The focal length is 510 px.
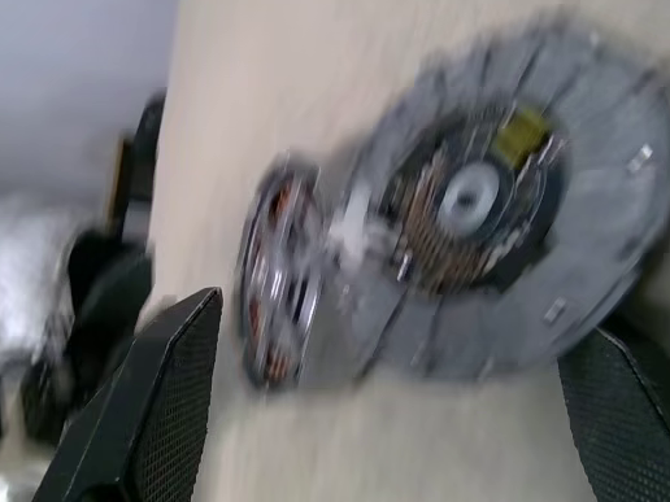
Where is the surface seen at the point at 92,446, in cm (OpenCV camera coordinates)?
(-2.9, 2.4, 6.2)

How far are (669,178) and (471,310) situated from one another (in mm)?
39

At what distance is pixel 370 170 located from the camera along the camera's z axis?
4.93 inches

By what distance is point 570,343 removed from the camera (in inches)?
3.21

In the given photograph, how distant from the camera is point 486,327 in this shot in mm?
93

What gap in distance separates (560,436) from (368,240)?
2.21 inches

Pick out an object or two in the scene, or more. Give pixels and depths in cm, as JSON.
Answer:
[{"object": "lid", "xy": [527, 200], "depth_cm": 9.1}]

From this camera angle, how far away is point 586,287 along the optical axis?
8.1 cm

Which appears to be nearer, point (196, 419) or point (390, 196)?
point (196, 419)

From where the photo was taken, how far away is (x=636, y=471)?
0.072 m

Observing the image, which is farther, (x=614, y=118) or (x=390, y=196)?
(x=390, y=196)

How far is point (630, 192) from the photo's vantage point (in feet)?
0.261

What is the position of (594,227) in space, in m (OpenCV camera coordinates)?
(0.042, -0.004, 0.083)

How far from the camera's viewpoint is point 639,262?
78mm

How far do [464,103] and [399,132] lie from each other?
1.8cm

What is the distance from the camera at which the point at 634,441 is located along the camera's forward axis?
0.236ft

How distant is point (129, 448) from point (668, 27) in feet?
0.348

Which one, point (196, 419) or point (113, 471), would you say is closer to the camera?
point (113, 471)
